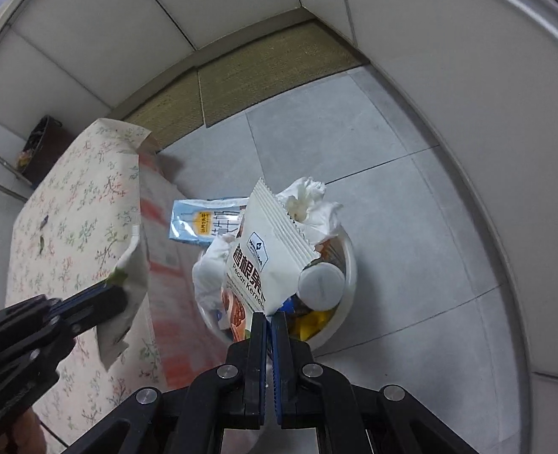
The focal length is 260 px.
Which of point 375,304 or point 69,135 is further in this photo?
point 69,135

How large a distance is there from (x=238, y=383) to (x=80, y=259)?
0.333 m

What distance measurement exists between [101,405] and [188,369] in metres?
0.123

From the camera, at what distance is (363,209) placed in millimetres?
451

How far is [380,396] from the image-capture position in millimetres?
61

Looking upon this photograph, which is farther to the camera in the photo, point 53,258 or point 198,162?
point 198,162

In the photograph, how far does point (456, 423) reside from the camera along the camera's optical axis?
26.4 centimetres

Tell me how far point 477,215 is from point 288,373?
476 mm

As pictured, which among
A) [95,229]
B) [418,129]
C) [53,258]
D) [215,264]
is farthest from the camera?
[418,129]

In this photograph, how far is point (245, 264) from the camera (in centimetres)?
13.6

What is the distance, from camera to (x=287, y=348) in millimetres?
87

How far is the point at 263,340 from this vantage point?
0.095m

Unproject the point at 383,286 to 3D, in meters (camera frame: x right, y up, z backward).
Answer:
(0.171, -0.093, -0.395)

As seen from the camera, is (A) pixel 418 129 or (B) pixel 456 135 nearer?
(B) pixel 456 135

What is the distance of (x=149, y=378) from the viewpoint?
0.199 m

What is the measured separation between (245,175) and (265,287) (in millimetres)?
467

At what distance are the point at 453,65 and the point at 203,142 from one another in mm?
593

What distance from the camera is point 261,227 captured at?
0.129 metres

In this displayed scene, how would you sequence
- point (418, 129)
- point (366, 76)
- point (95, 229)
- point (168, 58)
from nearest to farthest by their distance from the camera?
point (95, 229) < point (418, 129) < point (366, 76) < point (168, 58)

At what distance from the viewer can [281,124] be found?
585 mm

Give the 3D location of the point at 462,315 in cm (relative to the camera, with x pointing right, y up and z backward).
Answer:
(30.2, -13.4, -33.2)

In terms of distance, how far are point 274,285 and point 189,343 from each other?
8.90 inches

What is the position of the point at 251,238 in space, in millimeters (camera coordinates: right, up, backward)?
(-14, -6, -133)
